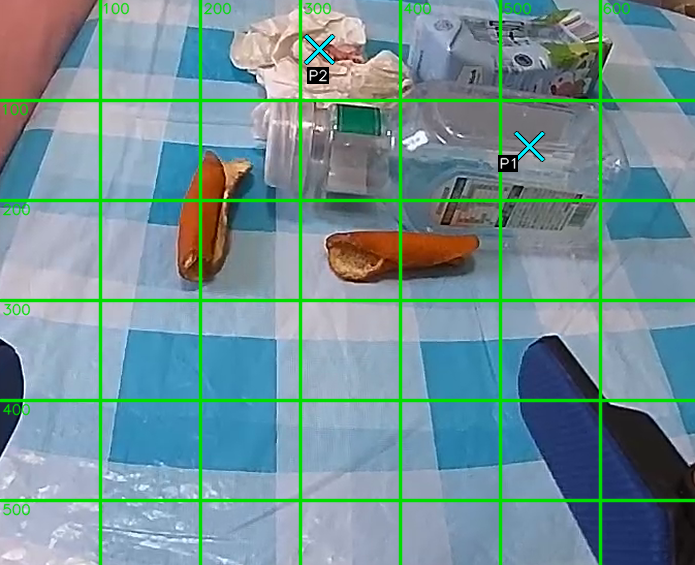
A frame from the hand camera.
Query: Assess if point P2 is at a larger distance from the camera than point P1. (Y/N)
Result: Y
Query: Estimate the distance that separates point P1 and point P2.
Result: About 13.2 centimetres
